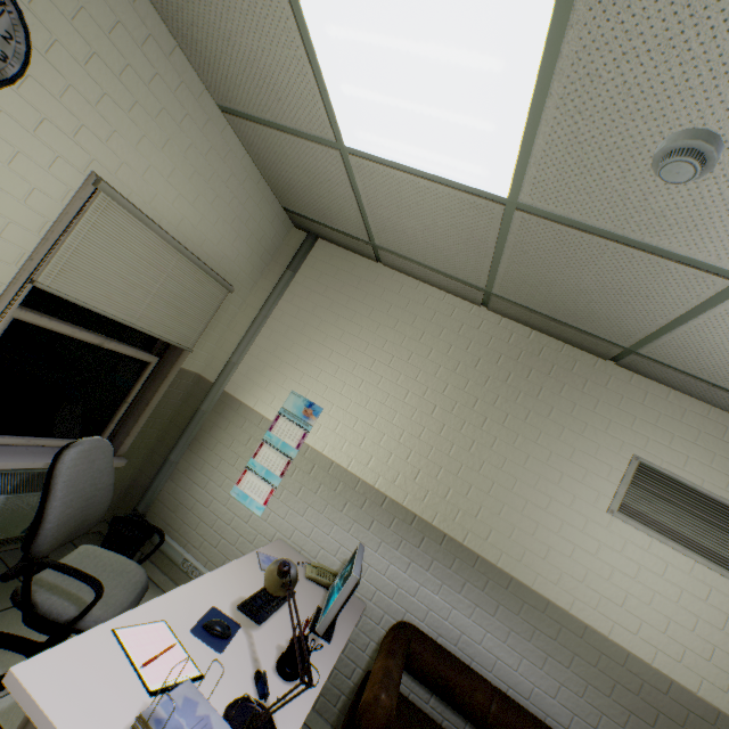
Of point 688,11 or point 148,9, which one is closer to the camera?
point 688,11

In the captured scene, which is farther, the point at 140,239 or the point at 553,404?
the point at 553,404

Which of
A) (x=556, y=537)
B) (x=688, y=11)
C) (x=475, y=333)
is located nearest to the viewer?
(x=688, y=11)

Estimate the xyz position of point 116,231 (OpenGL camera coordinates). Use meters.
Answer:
(-1.46, 0.78, -2.15)

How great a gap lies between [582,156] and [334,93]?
115 cm

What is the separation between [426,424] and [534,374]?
91 centimetres

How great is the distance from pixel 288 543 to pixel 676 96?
3.21 metres

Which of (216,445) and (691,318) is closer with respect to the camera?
(691,318)

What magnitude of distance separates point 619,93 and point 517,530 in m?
2.49

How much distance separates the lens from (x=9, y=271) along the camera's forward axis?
73.0 inches

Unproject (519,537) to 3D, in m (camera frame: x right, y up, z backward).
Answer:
(1.09, -1.21, -2.55)

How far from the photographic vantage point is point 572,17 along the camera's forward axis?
1018 mm

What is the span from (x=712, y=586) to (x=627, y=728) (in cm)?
100

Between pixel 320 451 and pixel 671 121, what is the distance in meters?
2.71

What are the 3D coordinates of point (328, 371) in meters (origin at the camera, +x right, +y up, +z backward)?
(-0.31, -0.06, -3.16)

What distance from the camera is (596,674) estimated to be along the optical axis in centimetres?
228

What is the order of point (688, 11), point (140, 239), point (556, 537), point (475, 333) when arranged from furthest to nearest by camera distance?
1. point (475, 333)
2. point (556, 537)
3. point (140, 239)
4. point (688, 11)

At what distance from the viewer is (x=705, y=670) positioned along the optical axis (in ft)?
7.16

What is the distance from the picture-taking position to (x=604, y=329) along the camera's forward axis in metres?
2.36

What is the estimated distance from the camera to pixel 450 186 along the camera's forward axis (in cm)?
191

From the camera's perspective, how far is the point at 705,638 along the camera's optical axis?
2221mm

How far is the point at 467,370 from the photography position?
2914 millimetres

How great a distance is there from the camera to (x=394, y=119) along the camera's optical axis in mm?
1684
